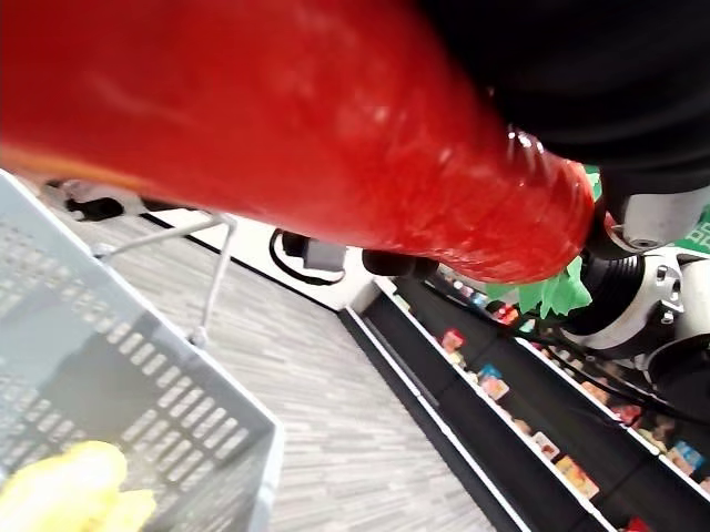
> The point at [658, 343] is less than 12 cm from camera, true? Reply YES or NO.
NO
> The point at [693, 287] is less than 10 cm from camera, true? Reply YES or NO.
NO
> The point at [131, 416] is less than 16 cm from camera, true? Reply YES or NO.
NO
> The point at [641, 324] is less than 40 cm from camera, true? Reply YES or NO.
YES
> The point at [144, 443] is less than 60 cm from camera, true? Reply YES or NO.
YES
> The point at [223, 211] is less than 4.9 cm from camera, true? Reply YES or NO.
NO
